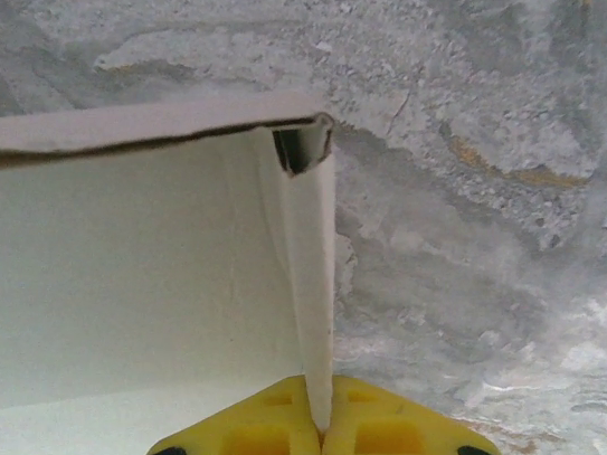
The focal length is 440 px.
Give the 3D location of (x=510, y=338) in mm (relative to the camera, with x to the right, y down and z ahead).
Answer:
(57, 30, 116)

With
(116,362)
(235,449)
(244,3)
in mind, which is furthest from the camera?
(116,362)

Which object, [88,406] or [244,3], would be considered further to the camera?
[88,406]

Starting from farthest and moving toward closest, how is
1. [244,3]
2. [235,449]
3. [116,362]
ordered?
[116,362]
[244,3]
[235,449]

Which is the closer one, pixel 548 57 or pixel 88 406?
pixel 548 57

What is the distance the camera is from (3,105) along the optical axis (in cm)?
10.3

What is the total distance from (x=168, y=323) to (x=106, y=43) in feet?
0.226

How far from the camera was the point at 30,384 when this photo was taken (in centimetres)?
12.1

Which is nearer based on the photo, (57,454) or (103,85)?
(103,85)

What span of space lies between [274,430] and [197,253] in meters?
0.051

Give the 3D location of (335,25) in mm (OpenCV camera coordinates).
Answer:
(7, -45, 98)

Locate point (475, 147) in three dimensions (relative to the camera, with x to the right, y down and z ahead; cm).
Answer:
(4.2, -1.9, 10.4)

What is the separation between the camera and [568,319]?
0.377 feet

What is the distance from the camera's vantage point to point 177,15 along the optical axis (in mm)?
98

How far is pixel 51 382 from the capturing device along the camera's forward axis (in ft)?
0.397

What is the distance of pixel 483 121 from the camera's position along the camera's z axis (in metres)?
0.103

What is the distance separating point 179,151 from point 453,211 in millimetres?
68

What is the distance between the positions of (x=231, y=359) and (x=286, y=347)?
15mm

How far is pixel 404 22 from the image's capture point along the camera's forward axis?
0.097m

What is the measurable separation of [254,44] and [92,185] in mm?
50

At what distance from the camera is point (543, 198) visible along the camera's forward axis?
4.21 inches

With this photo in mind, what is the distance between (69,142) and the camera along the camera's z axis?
0.330 feet

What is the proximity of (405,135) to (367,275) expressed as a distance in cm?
3.6
